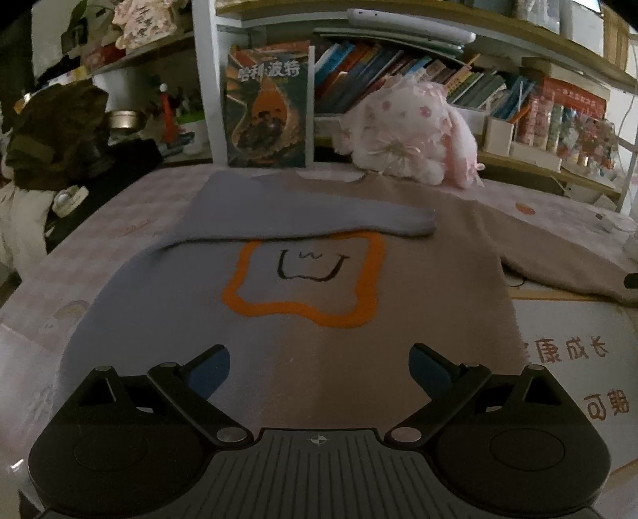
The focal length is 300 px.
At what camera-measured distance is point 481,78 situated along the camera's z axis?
43.4cm

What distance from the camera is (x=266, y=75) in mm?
427

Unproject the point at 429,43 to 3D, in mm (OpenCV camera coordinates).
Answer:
(190, -402, 376)

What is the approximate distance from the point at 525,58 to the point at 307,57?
527mm

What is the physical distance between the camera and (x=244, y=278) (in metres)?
0.27

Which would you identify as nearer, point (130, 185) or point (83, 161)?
point (83, 161)

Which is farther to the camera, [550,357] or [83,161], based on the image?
[83,161]

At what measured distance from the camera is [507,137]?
0.45 metres

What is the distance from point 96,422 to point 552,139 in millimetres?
745

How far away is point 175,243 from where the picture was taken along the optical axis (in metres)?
0.32

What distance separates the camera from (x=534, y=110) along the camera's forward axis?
425mm

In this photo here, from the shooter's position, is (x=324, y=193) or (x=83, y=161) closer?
(x=324, y=193)

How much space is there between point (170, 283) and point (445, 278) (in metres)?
0.26

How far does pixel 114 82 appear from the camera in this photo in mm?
567

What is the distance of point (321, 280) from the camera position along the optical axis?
26.0 centimetres

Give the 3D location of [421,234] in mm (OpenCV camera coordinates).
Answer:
(108, -43, 302)

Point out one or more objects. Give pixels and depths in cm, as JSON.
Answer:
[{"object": "upright book", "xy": [269, 111], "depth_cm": 45.8}, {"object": "pink plush toy", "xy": [411, 131], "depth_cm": 40.0}]

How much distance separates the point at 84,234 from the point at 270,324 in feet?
1.31
